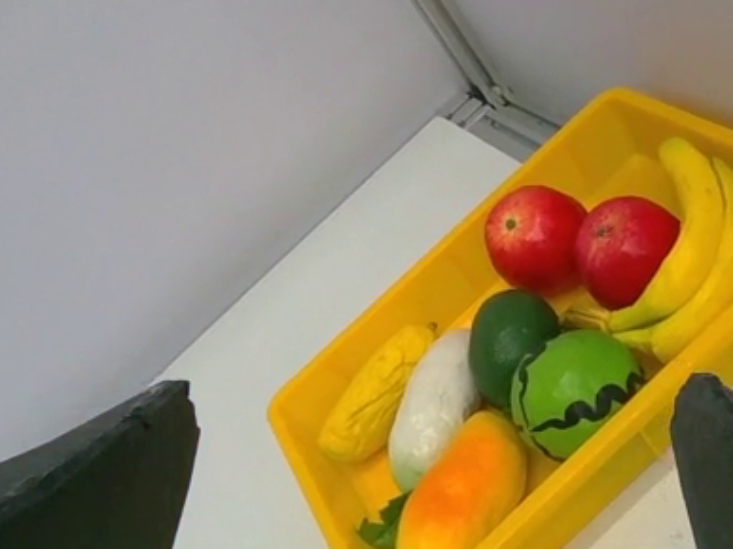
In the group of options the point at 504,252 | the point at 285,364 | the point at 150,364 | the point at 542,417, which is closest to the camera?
the point at 542,417

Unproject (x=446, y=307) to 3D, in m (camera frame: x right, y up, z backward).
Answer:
(0.062, -0.026, -0.652)

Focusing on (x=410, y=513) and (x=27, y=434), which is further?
(x=27, y=434)

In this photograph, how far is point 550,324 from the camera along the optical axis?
530 mm

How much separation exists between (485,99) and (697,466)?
808 millimetres

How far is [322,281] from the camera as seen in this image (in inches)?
32.21

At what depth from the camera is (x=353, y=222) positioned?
0.85m

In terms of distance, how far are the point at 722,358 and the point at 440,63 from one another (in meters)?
0.53

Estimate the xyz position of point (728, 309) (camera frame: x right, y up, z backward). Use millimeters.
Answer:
(209, -20, -458)

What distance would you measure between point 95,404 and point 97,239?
18.3 cm

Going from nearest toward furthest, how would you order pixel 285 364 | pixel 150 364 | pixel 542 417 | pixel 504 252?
pixel 542 417
pixel 504 252
pixel 285 364
pixel 150 364

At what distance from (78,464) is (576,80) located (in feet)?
2.21

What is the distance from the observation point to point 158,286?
85.1 centimetres

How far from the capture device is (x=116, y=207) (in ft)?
2.64

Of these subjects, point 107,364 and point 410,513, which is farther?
point 107,364

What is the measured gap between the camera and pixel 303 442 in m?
0.61

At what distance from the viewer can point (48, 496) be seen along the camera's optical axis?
0.314 ft

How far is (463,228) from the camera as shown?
636mm

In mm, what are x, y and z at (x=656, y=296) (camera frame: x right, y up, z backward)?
(170, -13, -472)

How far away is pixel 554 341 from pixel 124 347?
52.6 centimetres

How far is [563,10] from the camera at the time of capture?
2.070 ft

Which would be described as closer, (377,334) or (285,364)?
(377,334)

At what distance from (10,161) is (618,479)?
1.921 ft
